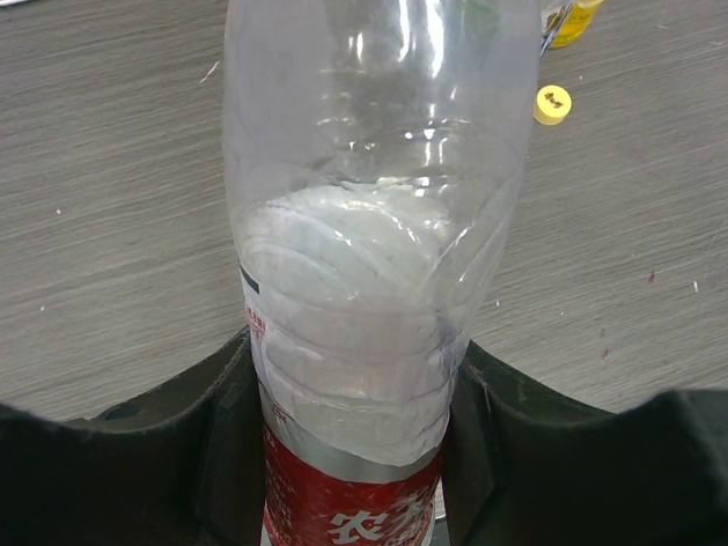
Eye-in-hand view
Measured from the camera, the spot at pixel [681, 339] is 0.34 metres away.
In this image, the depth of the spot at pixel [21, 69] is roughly 0.36 metres.
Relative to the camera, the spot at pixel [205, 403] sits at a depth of 0.08 metres.
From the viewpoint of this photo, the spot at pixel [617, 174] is 0.37 metres away.
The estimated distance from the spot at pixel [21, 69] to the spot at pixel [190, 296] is 0.23 metres.
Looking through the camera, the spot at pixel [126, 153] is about 0.35 metres away.
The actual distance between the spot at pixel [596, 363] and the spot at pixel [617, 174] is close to 0.16 metres.
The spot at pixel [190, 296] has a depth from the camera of 0.33 metres.
